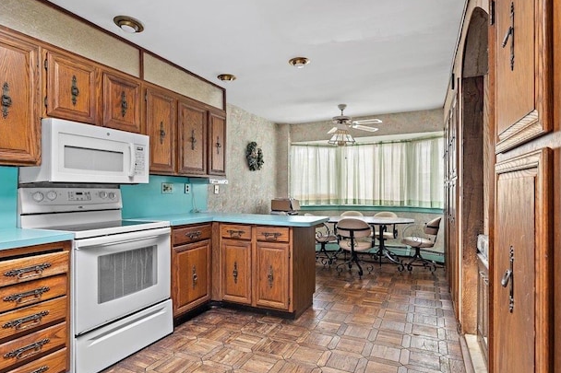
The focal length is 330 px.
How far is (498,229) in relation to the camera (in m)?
1.01

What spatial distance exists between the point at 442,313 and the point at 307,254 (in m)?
1.36

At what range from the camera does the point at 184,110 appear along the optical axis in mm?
3277

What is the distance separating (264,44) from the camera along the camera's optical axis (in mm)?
2822

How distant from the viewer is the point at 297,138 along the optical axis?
6208 millimetres

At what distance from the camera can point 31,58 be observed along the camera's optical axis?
2.05 metres

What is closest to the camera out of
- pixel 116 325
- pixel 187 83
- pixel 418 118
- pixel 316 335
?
pixel 116 325

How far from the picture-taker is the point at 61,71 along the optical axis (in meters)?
2.21

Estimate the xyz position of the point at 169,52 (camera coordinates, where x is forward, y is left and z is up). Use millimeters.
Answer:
(3004, 1011, 1218)

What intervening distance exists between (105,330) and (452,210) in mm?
3101

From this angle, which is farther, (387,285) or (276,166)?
(276,166)

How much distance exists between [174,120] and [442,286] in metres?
3.55

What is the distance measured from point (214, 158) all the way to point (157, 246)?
144 centimetres

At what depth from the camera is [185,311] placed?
9.36 ft

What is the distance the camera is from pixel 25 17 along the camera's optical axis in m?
2.08

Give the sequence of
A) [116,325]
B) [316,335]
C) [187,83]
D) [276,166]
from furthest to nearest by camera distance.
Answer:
[276,166], [187,83], [316,335], [116,325]

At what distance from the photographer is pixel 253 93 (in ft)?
14.0

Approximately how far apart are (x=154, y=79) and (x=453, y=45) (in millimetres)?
2672

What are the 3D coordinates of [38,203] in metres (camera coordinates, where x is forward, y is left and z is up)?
(2.27, 1.66, -0.11)

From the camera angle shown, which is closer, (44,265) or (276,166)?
(44,265)

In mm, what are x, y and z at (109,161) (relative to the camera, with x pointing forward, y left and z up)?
(2441, 1264, 184)

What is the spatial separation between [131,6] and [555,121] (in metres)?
2.49

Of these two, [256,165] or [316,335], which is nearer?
[316,335]
